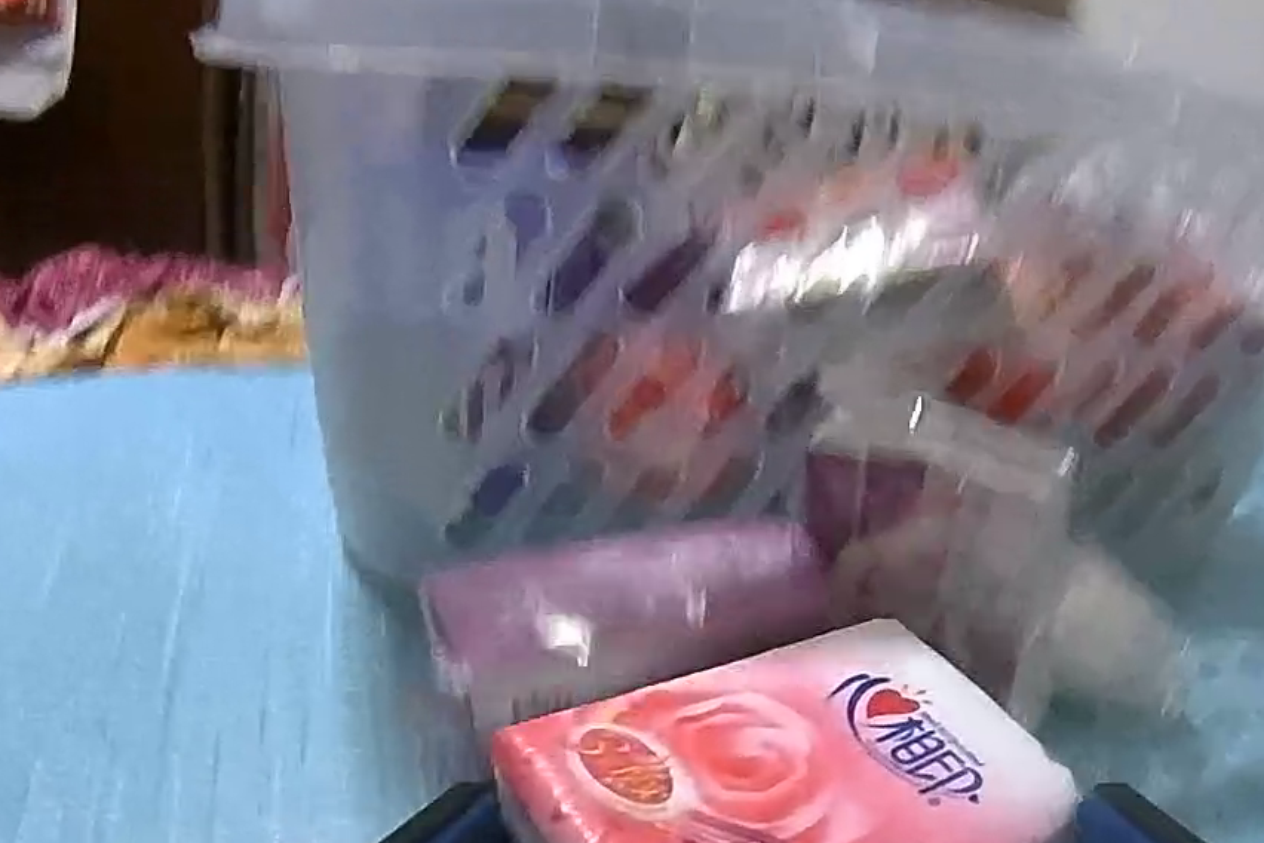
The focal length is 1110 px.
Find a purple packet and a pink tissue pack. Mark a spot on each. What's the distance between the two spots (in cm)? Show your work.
Purple packet: at (628, 597), depth ~ 17.5 cm
Pink tissue pack: at (784, 842), depth ~ 13.0 cm
Offset across the image ~ 3.7 cm
Depth offset = 17.5 - 13.0 = 4.5 cm
Distance = sqrt(offset across the image**2 + depth offset**2) = sqrt(3.7**2 + 4.5**2) = 5.8 cm
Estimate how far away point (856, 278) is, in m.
0.215
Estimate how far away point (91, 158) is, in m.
1.808
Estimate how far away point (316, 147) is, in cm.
17.9
